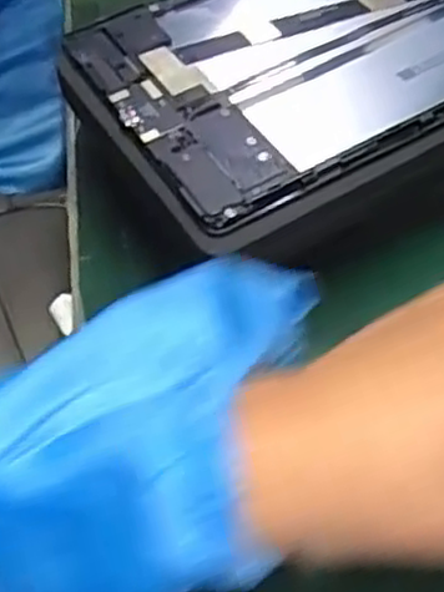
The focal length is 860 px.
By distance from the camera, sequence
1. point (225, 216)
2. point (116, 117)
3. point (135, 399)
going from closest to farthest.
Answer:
point (135, 399), point (225, 216), point (116, 117)

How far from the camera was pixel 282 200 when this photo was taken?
0.339 meters

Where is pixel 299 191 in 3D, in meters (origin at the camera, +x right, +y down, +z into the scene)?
(0.031, -0.042, 0.341)

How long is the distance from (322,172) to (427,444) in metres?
0.150

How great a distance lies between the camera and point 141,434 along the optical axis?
24.0cm

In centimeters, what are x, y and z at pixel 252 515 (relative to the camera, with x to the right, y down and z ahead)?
(0.8, 5.6, 22.9)

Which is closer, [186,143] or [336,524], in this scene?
[336,524]

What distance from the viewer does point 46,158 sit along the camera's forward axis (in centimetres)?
85.5

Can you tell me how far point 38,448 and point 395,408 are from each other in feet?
0.326

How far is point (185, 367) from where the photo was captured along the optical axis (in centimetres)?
26.3

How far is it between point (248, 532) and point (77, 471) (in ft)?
0.160

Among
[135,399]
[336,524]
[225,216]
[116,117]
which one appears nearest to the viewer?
[336,524]

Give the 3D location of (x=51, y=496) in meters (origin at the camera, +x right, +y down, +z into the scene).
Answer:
(-0.046, 0.054, 0.240)

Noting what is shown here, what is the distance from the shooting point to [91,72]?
390mm

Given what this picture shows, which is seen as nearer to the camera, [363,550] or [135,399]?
[363,550]

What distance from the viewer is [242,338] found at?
10.30 inches

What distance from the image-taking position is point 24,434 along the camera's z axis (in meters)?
0.252

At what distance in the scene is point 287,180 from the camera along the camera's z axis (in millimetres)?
341

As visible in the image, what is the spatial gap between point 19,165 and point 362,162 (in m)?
0.578

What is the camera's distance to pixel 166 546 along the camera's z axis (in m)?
0.233

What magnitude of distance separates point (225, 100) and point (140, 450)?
0.186 metres

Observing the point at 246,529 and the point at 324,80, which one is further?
the point at 324,80

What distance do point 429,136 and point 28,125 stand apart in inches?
22.01
